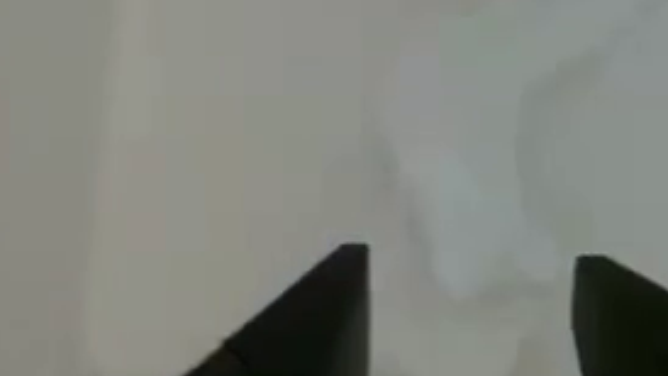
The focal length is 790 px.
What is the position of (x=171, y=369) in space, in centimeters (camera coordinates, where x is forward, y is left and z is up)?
(36.8, 7.2, -8.2)

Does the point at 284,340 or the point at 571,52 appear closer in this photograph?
the point at 284,340

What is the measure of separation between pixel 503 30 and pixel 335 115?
3.30 inches

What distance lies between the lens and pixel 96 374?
37.4 centimetres

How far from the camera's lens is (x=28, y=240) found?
330 millimetres

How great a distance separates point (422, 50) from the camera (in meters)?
0.35

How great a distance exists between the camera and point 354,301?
0.09 m

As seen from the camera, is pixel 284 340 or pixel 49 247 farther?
pixel 49 247

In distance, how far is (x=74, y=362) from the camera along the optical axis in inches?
14.67

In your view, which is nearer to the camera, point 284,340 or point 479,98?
point 284,340

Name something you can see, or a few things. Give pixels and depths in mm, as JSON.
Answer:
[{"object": "cloth", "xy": [510, 106], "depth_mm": 340}]

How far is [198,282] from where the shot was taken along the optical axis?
36.6cm

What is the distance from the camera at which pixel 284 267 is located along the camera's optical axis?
0.36m

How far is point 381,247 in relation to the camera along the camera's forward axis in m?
0.35

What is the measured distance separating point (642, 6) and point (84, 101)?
0.25 metres

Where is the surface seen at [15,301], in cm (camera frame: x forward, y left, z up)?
(32.7, 12.5, -4.5)

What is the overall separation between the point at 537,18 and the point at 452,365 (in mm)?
156

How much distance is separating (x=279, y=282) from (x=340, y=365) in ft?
0.93
